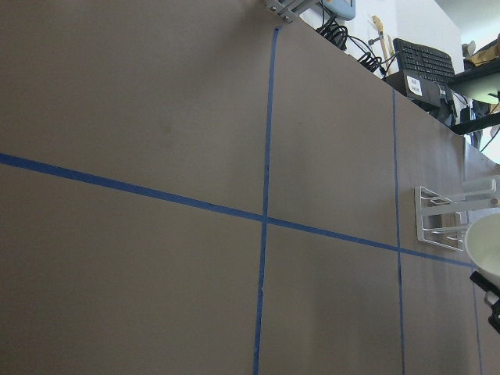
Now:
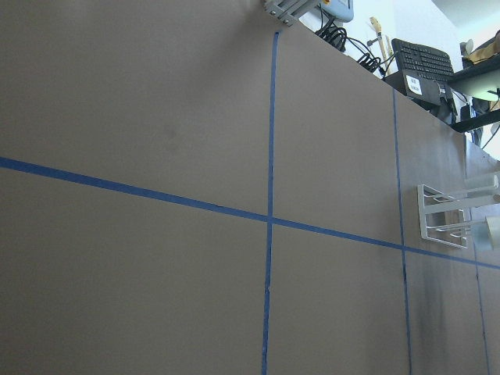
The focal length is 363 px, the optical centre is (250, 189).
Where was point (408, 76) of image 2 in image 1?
[408, 77]
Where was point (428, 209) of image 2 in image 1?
[425, 211]
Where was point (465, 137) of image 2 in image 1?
[464, 139]
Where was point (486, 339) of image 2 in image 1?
[479, 342]
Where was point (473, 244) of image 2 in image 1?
[469, 246]
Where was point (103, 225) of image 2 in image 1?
[94, 222]
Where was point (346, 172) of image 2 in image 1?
[343, 172]
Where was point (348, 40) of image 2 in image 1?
[349, 38]
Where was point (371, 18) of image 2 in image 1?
[373, 17]
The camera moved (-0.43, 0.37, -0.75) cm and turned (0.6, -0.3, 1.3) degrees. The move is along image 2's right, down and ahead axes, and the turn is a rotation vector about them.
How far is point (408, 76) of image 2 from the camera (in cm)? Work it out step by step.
Match in image 1: (408, 77)
Lens distortion: small
With the camera's turn undone = (408, 77) rotated by (-0.6, 0.3, -1.3) degrees = (407, 77)
Shift in x = 407 - 408 = -1 px, too small to triangulate
Estimated depth: about 106.4 cm
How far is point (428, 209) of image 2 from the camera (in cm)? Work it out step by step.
Match in image 1: (425, 211)
Lens distortion: small
With the camera's turn undone = (425, 211) rotated by (-0.6, 0.3, -1.3) degrees = (428, 211)
Shift in y = 211 - 209 = 2 px, too small to triangulate
Estimated depth: about 86.0 cm
